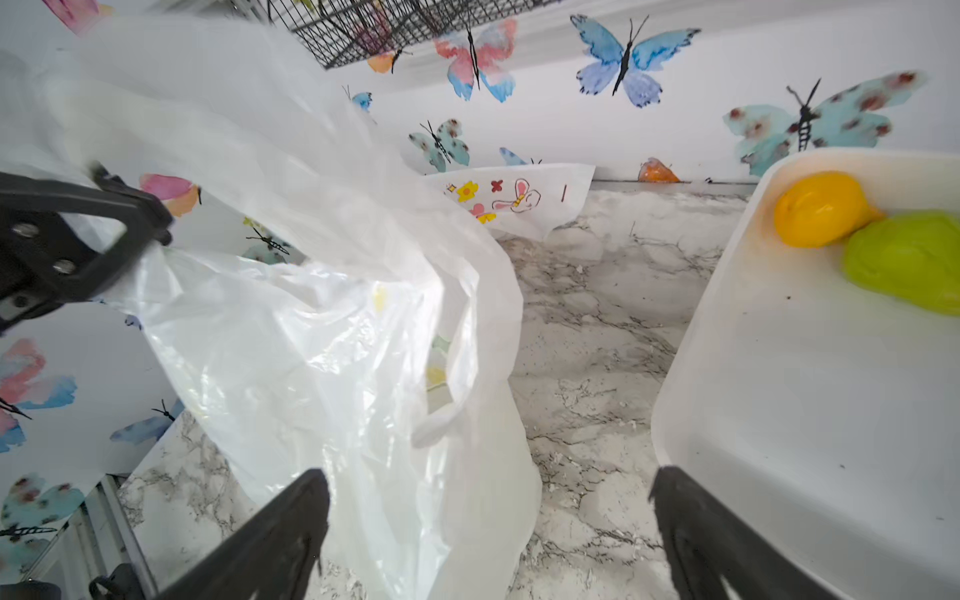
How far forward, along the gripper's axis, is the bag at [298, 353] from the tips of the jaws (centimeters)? Looks like 8.6 cm.
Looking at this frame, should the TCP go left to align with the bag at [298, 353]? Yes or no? Yes.
